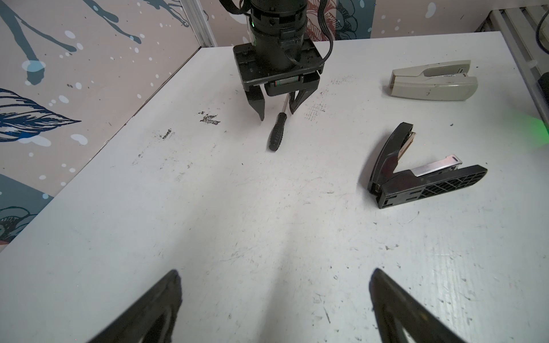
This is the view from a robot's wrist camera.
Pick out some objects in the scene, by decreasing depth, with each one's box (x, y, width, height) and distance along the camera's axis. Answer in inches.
- black screwdriver: [269, 94, 20, 57]; 11.8 in
- beige stapler: [389, 60, 89, 41]; 10.8 in
- black stapler: [368, 122, 120, 87]; 8.0 in

